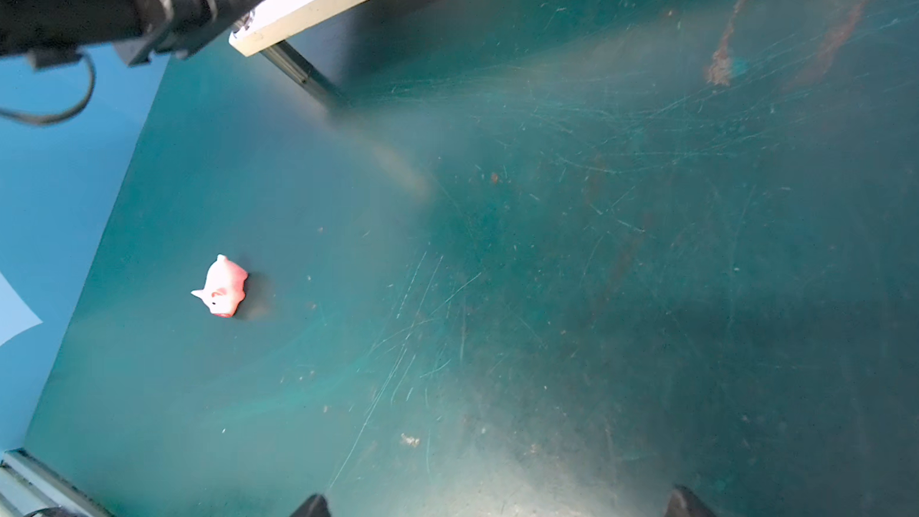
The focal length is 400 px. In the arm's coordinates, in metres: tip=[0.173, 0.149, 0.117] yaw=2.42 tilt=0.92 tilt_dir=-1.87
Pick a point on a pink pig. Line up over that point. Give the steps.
Pink pig: pixel (221, 294)
Where the gripper would land: (592, 478)
Gap right in the image ~ -0.306 m
Gap up in the image ~ 0.130 m
Image right, in the arm's axes = (cos(yaw), sin(yaw)) = (cos(2.42), sin(2.42)) = (-0.751, 0.661)
Image up, in the arm's axes = (-sin(yaw), cos(yaw)) = (-0.661, -0.751)
Move = gap right * image right + gap up * image up = -0.306 * (-0.751, 0.661) + 0.130 * (-0.661, -0.751) = (0.144, -0.300) m
Goal = tip + move = (0.173, 0.149) + (0.144, -0.300) = (0.317, -0.151) m
Distance to move = sqrt(0.144**2 + (-0.300)**2) = 0.333 m
Lined up to begin with (within 0.02 m)? 0.333 >= 0.02, so no
